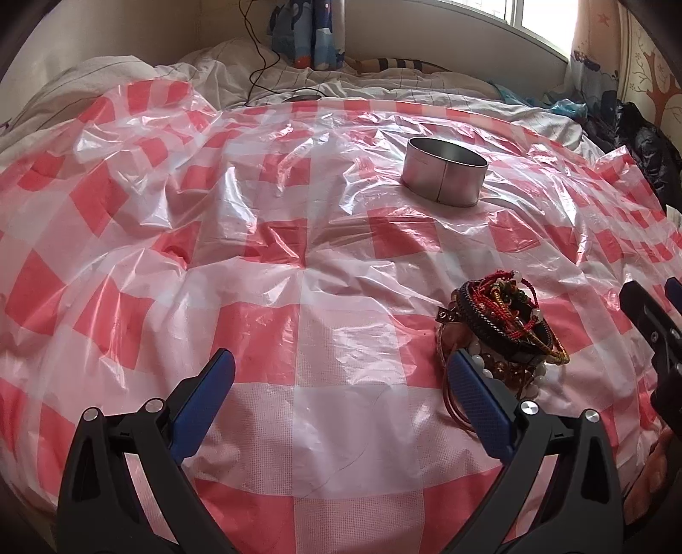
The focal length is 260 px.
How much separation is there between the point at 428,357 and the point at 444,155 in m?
0.269

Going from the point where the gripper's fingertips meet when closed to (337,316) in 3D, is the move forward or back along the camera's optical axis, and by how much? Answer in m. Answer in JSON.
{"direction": "forward", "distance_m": 0.027}

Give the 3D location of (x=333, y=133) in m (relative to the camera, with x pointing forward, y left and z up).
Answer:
(0.344, 0.007, 0.212)

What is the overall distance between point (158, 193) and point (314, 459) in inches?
11.61

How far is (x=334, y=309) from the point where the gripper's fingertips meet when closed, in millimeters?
36

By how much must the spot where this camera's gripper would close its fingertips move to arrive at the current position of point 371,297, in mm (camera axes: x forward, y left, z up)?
(47, -23, 22)

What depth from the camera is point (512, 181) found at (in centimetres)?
30.0

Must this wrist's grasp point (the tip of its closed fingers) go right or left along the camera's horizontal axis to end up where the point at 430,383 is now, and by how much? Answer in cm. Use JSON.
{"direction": "right", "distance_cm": 5.0}

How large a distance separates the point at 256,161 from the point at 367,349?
0.791 feet

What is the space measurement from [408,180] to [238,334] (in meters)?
0.233

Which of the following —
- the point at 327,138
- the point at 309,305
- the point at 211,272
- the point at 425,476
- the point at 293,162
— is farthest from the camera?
the point at 327,138

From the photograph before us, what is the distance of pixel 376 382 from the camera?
125 mm

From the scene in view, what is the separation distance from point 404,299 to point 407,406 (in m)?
0.079

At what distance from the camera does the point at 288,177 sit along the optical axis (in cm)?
27.0

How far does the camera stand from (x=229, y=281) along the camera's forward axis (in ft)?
0.578

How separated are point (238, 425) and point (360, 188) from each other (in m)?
0.230

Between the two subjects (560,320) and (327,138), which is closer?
(560,320)

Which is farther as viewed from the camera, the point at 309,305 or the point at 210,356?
the point at 309,305

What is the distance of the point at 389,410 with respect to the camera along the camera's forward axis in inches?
4.48

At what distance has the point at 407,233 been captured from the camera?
208 mm

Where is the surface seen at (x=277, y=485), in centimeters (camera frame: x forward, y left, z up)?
(8.4, 2.6, -8.9)

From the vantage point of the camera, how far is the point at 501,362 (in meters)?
0.126

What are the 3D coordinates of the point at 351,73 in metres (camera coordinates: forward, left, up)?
(0.721, -0.046, 0.722)

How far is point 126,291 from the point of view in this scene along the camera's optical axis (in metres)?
0.152

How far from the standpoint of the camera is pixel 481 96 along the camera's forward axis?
69.8cm

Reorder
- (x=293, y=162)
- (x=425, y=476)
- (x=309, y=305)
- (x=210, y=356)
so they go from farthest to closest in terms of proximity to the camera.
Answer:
(x=293, y=162) → (x=309, y=305) → (x=210, y=356) → (x=425, y=476)

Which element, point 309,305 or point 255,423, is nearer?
point 255,423
